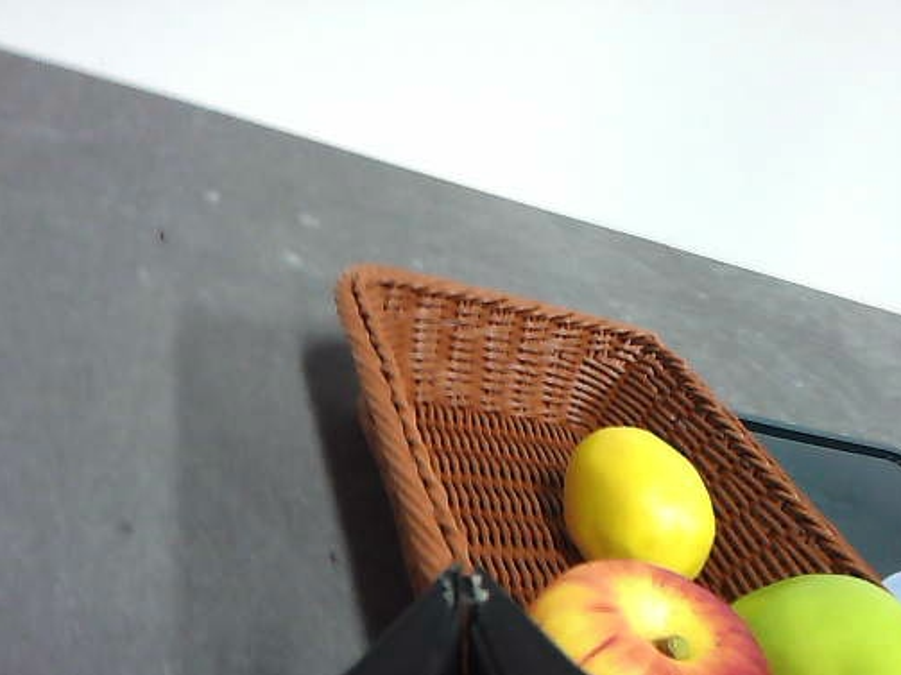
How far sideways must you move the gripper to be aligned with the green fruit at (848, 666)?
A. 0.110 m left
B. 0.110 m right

B.

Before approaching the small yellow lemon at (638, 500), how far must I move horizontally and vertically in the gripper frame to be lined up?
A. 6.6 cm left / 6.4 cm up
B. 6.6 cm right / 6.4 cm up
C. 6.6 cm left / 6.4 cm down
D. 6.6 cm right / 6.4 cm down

D.

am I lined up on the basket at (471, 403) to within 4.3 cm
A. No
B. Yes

A.

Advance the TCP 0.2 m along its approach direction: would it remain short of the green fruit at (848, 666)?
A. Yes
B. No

B.

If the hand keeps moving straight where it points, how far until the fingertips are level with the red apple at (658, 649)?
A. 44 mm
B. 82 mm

B.

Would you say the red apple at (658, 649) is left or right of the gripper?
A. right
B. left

A.

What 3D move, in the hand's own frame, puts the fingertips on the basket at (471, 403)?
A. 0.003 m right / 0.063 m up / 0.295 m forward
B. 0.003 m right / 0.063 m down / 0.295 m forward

B.

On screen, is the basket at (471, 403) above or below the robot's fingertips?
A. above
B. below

A.

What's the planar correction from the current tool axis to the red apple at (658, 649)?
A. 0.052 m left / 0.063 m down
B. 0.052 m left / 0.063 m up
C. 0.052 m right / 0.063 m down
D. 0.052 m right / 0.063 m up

C.

